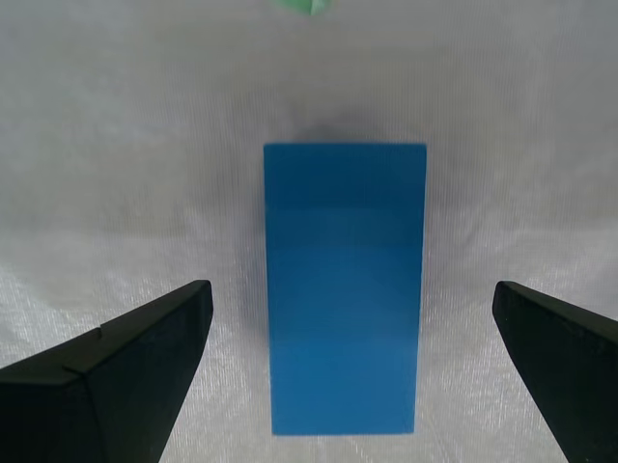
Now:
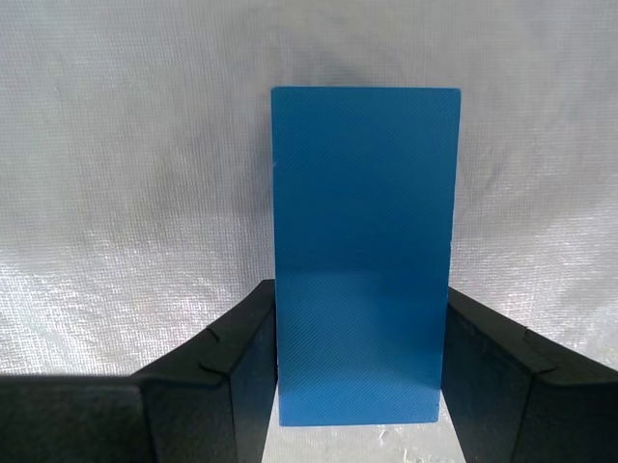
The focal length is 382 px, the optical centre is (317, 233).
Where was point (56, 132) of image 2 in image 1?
[87, 187]
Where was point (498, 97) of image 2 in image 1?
[476, 163]
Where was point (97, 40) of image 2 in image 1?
[125, 112]
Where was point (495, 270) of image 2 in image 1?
[477, 319]
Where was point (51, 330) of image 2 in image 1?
hidden
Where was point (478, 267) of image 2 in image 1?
[460, 316]
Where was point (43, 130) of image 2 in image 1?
[77, 185]
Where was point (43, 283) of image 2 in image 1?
[68, 316]
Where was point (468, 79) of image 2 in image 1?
[448, 147]
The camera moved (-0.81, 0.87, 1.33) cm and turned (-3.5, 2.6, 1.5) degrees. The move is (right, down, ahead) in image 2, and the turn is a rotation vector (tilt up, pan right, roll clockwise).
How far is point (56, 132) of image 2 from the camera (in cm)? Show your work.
Same point in image 1: (87, 187)
Lens distortion: small
Without the rotation = (87, 187) rotated by (3.5, -2.6, -1.5) degrees = (59, 168)
Parallax in y = 168 - 132 = 36 px
Pixels from centre = 168 - 233 = -65 px
Depth = (focal length × move down - pixels from centre × move ahead) / parallax = (382 × 0.87 - (-65) × 1.33) / 36 = (332.34 - (-86.45)) / 36 = 418.79 / 36 = 11.6 cm
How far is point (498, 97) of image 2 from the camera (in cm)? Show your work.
Same point in image 1: (476, 163)
Lens distortion: small
Without the rotation = (476, 163) rotated by (3.5, -2.6, -1.5) degrees = (456, 136)
Parallax in x = 456 - 498 = -42 px
Pixels from centre = 456 - 317 = 139 px
Depth = (focal length × move right - pixels from centre × move ahead) / parallax = (382 × (-0.81) - 139 × 1.33) / (-42) = (-309.42 - 184.87) / (-42) = -494.29 / (-42) = 11.8 cm
